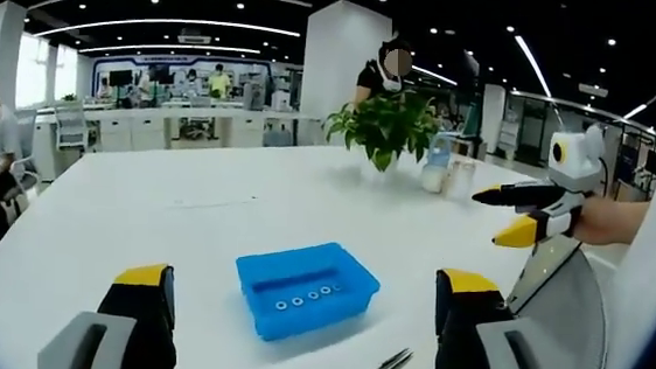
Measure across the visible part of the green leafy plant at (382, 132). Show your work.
Actual size ≈ 22.3 cm
Edges: (373, 97), (390, 162)
Apparent size = √((390 - 373)² + (162 - 97)²) = 67 px
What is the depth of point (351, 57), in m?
2.938
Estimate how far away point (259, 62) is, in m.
5.024
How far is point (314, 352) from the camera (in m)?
0.220
